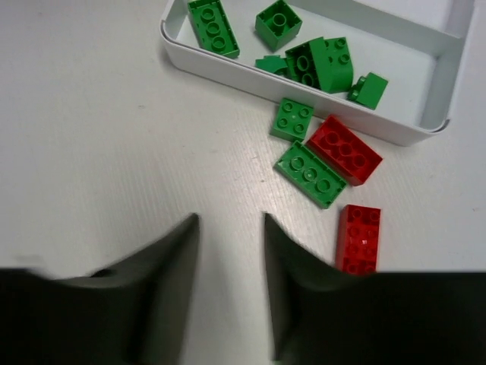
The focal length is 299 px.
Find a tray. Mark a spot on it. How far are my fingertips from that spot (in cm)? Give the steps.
Where the fingertips would meet: pixel (230, 220), depth ~ 14.9 cm
Tray: pixel (227, 71), depth ~ 26.7 cm
Ahead = object depth - fingertip depth = 26.7 - 14.9 = 11.8 cm
Right of the fingertips ~ -0.7 cm
Down from the fingertips ~ -12.1 cm
Total distance = sqrt(ahead**2 + right**2 + down**2) = sqrt(11.8**2 + (-0.7)**2 + (-12.1)**2) = 16.9 cm
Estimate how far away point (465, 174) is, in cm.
29.5
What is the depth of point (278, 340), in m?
0.082
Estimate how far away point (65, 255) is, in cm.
26.8
